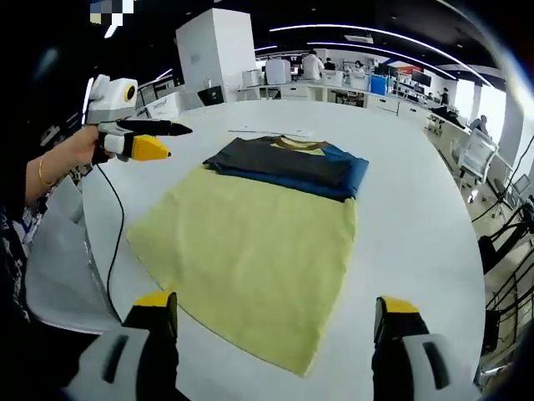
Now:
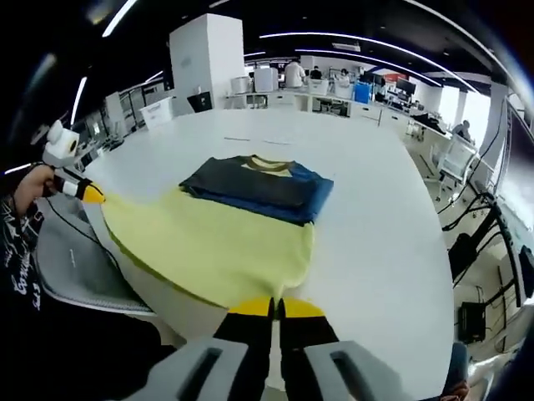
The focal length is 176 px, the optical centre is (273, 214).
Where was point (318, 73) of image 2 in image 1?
[331, 65]
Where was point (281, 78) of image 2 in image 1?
[294, 71]
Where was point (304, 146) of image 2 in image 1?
[319, 137]
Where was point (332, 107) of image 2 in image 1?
[348, 99]
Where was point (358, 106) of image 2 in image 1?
[375, 98]
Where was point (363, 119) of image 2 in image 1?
[381, 110]
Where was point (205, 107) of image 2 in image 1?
[217, 101]
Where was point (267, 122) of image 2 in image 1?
[278, 112]
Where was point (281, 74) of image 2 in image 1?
[294, 67]
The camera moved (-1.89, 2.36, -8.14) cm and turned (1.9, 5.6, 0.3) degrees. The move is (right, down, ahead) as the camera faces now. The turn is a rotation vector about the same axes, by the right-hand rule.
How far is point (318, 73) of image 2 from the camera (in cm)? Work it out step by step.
Same point in image 1: (331, 65)
Lens distortion: too large to triangulate
Depth ≈ 464.7 cm
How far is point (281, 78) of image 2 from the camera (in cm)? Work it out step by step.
Same point in image 1: (294, 71)
Lens distortion: too large to triangulate
Depth ≈ 397.8 cm
